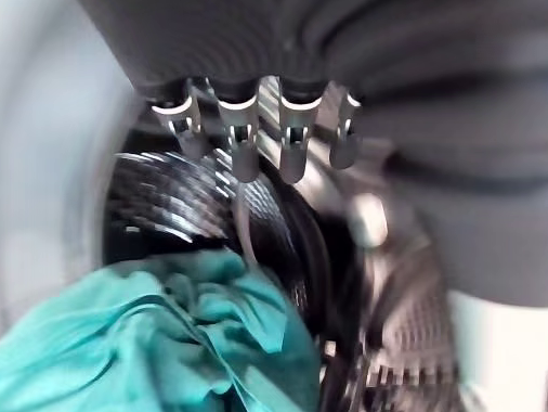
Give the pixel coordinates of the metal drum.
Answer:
[191,211]

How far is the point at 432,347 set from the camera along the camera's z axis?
13.5cm

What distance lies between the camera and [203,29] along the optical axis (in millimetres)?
47

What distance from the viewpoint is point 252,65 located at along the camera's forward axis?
0.054m

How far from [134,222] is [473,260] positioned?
0.525 feet

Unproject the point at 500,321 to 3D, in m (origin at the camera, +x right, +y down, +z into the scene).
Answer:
(0.045, 0.023, 0.066)

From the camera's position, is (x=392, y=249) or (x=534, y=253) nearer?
(x=534, y=253)

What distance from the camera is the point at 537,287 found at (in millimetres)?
60

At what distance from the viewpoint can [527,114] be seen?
4.3 cm

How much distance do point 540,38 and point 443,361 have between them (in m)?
0.142

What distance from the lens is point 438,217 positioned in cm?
6.2

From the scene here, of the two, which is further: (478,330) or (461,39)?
(478,330)

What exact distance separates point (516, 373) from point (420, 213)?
4.2 cm

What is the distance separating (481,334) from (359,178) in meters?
0.055

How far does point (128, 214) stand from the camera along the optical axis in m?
0.175

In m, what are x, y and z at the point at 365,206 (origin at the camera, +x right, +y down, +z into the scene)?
(0.036, 0.000, 0.132)

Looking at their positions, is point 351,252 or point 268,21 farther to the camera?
point 351,252

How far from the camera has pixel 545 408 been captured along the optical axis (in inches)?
2.93
